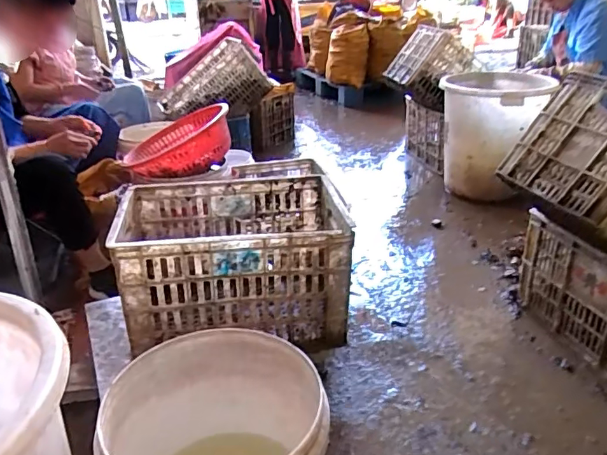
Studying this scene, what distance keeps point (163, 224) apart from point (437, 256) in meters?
0.978

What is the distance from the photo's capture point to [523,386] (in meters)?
1.223

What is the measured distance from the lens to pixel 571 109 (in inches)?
44.41

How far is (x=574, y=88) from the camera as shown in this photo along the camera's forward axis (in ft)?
3.640

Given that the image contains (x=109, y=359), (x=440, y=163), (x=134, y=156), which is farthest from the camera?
(x=440, y=163)

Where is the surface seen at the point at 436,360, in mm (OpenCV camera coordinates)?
(346, 345, 1302)

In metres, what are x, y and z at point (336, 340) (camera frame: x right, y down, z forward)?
(0.076, 0.258, 1.148)

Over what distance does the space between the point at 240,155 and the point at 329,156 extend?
0.866 metres

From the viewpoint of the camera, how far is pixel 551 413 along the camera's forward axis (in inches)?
43.93

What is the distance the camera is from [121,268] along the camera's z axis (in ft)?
3.263

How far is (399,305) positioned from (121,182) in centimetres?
106.4

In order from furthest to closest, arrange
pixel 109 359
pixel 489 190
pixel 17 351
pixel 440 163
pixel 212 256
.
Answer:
pixel 440 163
pixel 489 190
pixel 109 359
pixel 212 256
pixel 17 351

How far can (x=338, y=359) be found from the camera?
129.6 centimetres

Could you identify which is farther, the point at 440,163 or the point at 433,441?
the point at 440,163

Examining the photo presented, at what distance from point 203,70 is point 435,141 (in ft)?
4.268

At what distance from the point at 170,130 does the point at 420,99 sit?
3.910ft

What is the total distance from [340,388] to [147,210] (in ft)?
2.148

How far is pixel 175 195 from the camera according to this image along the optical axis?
4.175 ft

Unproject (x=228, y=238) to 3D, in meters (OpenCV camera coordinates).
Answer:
(-0.150, 0.023, 1.004)

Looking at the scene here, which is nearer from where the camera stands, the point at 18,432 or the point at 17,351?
the point at 18,432

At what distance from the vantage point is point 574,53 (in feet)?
7.260

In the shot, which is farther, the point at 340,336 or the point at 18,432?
the point at 340,336

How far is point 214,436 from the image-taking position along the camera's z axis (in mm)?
898
